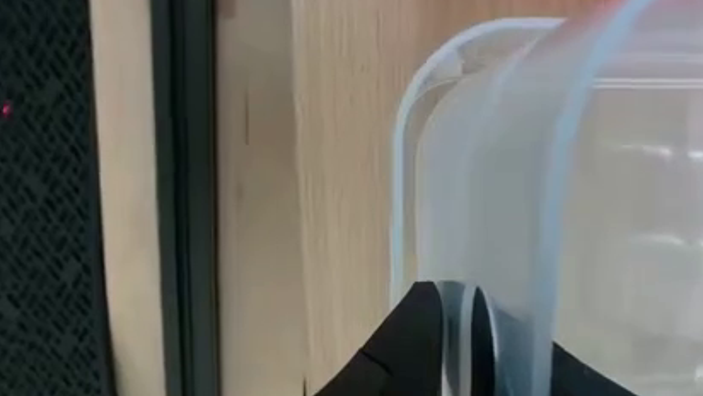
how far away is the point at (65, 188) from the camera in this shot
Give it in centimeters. Approximately 50.1cm.
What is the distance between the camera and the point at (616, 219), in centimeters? Approximately 18.1cm.
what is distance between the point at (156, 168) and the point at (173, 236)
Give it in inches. Approximately 1.0in.
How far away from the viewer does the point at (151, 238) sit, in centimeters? Approximately 21.9cm.
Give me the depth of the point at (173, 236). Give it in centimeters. Approximately 21.6cm.
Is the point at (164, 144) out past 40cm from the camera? No.
